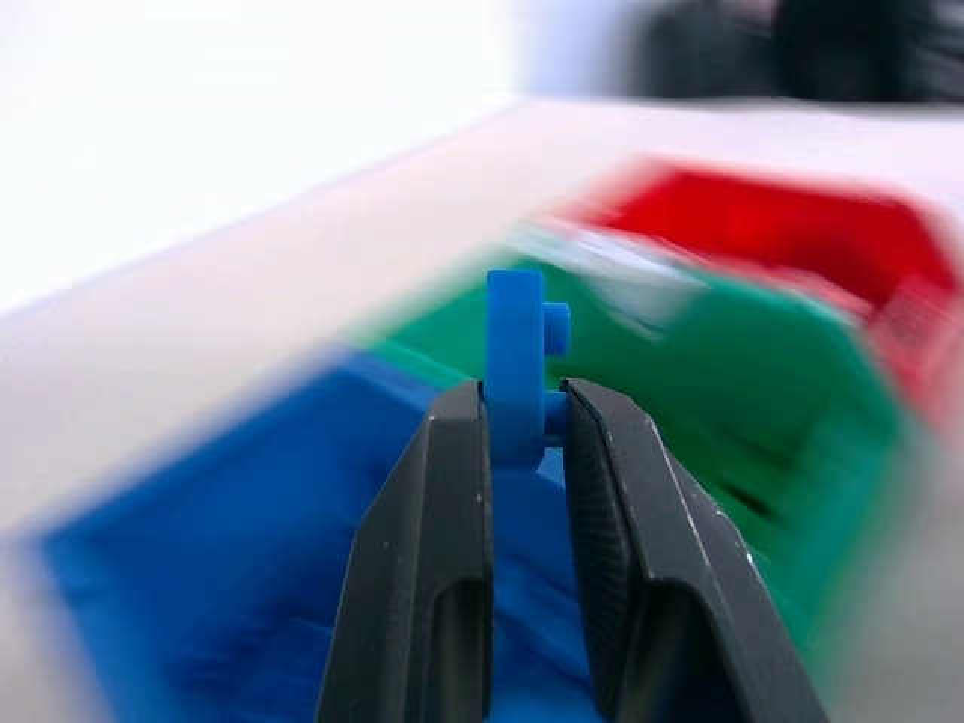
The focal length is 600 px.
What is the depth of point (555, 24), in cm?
82.6
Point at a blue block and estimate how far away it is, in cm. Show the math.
Position in the image: (517, 362)
Edge pixels: (524, 469), (527, 268)
Size in pixels = sqrt((527 - 524)**2 + (469 - 268)**2) = 201 px
True size ~ 3.3 cm
Depth = focal length * true size / size in pixels = 600 * 3.3 / 201 = 9.9 cm
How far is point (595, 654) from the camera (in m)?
0.069
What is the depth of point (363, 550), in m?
0.064
